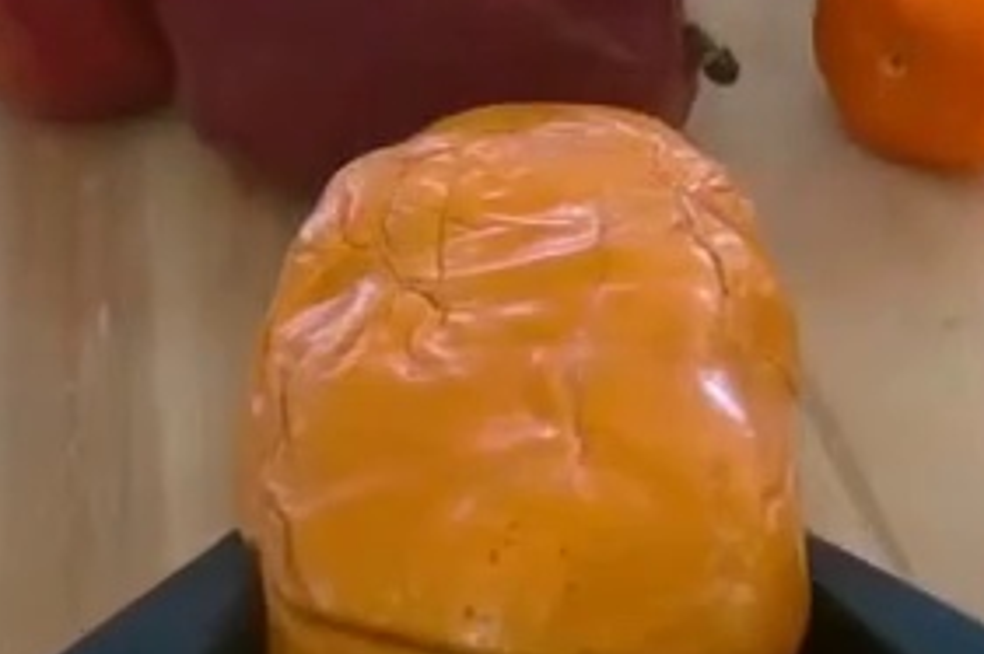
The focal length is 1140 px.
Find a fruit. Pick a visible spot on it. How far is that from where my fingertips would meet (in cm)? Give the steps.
Where the fingertips would meet: at (533, 576), depth ≈ 11.0 cm
Fruit: at (527, 512), depth ≈ 8.0 cm
Ahead = object depth - fingertip depth = 8.0 - 11.0 = -3.0 cm
Right of the fingertips ≈ -0.3 cm
Down from the fingertips ≈ -1.0 cm
Total distance = √(ahead² + right² + down²) = √((-3.0)² + (-0.3)² + (-1.0)²) = 3.2 cm
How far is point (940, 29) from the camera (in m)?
0.16
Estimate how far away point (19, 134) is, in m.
0.21
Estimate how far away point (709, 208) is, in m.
0.10
